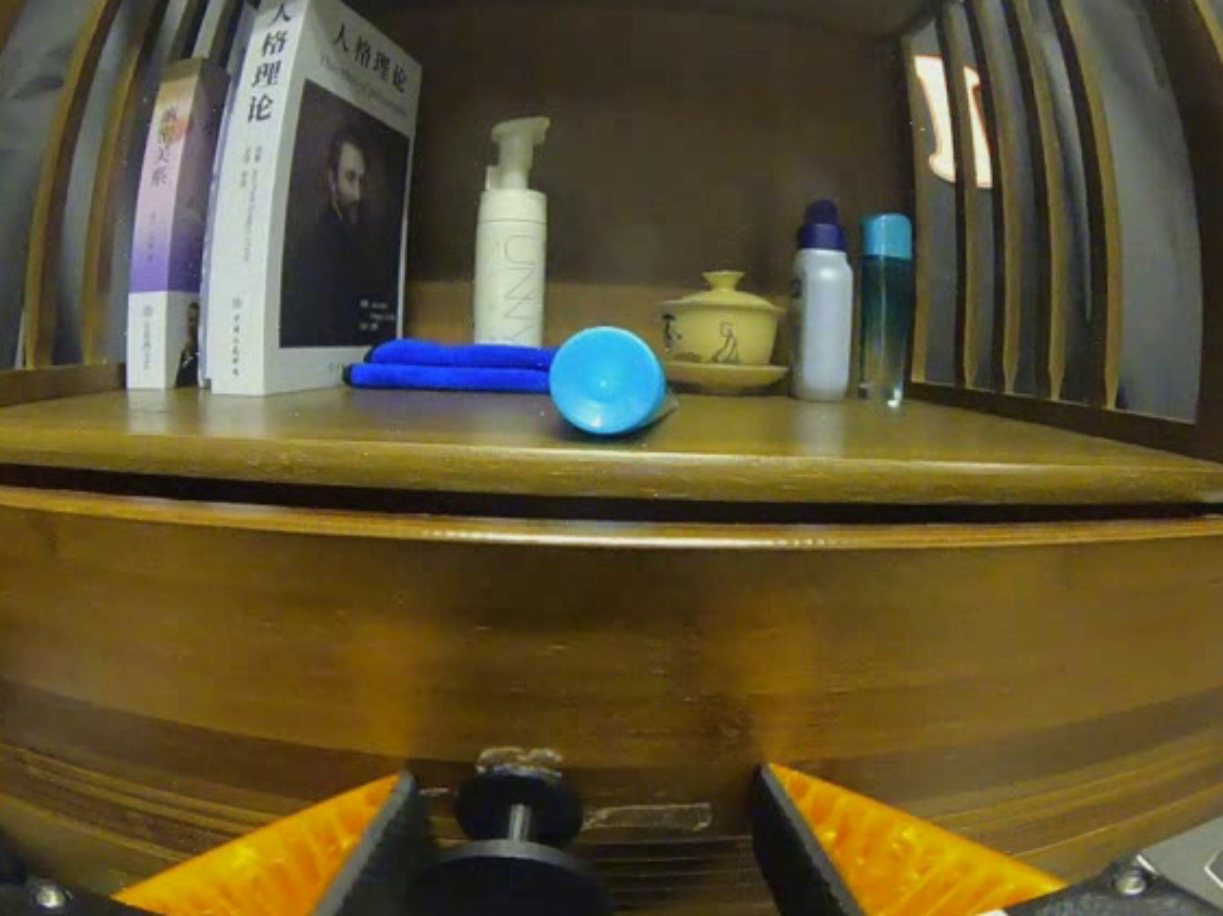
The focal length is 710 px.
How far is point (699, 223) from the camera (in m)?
0.53
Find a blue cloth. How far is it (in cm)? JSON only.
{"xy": [431, 355], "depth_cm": 38.8}
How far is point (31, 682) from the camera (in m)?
0.15
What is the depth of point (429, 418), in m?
0.26
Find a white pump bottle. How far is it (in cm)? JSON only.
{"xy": [508, 218], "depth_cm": 41.7}
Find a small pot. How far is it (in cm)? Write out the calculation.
Location: (721, 323)
Edge pixels: (662, 317), (780, 317)
Size in the image = 780 - 662 = 118 px
Real size ~ 7.1 cm
Depth = focal length * real size / size in the image = 710 * 7.1 / 118 = 42.7 cm
